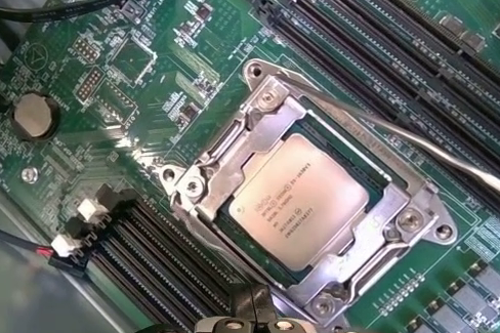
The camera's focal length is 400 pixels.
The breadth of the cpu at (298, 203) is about 4.3 centimeters.
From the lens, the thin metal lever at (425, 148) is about 14.6 centimeters away.
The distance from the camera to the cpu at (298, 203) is 15.4 centimeters.
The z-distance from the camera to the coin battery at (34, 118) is 18.3 centimeters.
